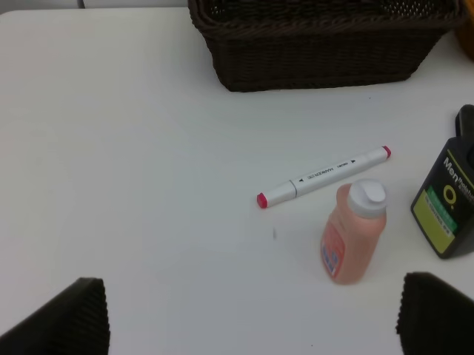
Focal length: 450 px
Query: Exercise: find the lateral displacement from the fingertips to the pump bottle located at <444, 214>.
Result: right by 16.9 cm
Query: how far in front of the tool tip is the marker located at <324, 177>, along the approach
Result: 30.6 cm
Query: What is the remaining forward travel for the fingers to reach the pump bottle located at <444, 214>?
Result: 23.5 cm
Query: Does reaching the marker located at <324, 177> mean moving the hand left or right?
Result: right
